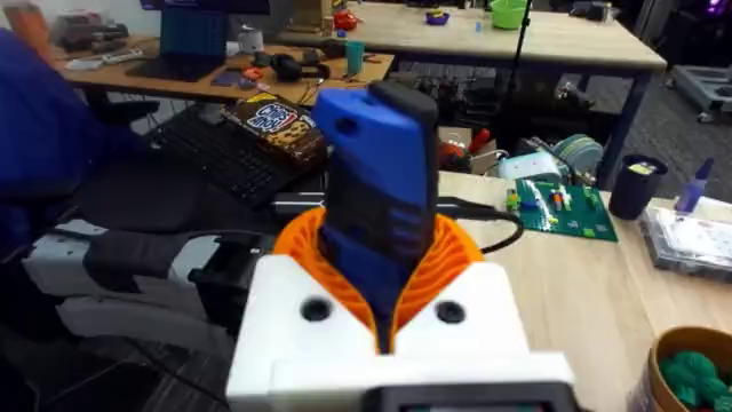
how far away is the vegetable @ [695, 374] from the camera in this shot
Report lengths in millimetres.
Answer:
approximately 426 mm
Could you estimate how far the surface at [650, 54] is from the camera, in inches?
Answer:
approximately 78.3 in
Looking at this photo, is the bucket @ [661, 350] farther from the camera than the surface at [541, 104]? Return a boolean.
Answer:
false
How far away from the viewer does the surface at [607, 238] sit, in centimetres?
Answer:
approximately 72.1 cm
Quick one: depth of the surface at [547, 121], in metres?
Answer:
approximately 2.136 m
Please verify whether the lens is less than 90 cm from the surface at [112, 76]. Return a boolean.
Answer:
false
